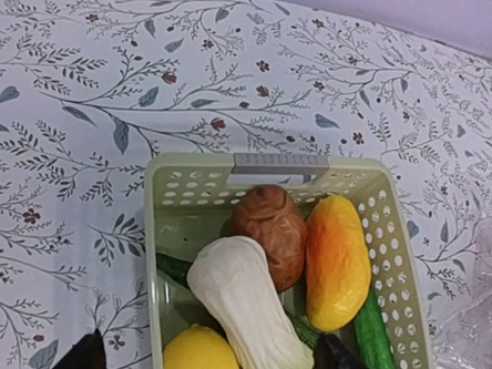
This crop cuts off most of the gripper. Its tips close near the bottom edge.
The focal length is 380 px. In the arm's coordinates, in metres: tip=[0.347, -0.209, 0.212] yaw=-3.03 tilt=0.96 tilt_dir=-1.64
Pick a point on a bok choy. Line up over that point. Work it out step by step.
Bok choy: at (250, 313)
Spot straight below the gripper: (157, 349)
Offset right in the image ≈ 0.059 m
Offset up in the image ≈ 0.024 m
Image right, in the arm's axes = (cos(yaw), sin(yaw)) = (cos(-3.03), sin(-3.03)) = (-0.994, -0.111)
Image up, in the arm's axes = (-sin(yaw), cos(yaw)) = (0.111, -0.994)
Move = offset right × image right + offset up × image up = 0.059 × (-0.994, -0.111) + 0.024 × (0.111, -0.994) = (-0.056, -0.030) m
Goal = tip + move = (0.347, -0.209) + (-0.056, -0.030) = (0.291, -0.239) m
Distance to move = √((-0.056)² + (-0.030)²) = 0.064 m
Lined up before the move (within 0.02 m)? 0.064 ≥ 0.02, so no
